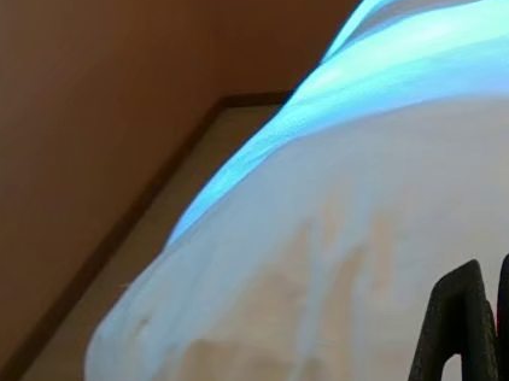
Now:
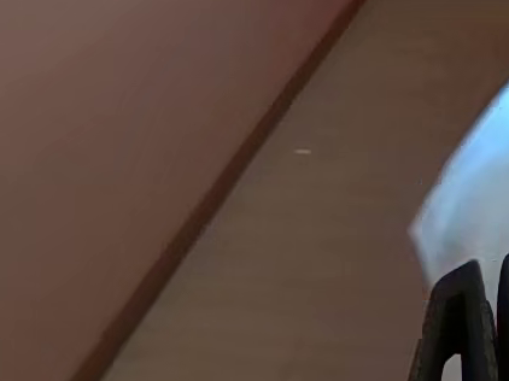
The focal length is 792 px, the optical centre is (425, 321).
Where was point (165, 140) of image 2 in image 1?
out of view
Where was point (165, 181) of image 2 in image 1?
out of view
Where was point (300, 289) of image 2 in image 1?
out of view
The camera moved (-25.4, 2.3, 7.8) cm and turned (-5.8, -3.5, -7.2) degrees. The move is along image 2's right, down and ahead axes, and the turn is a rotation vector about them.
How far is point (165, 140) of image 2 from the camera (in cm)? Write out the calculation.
In image 1: out of view, so can't triangulate
Estimated depth ≈ 130.8 cm
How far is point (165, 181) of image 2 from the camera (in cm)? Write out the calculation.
In image 1: out of view, so can't triangulate
Estimated depth ≈ 131.8 cm
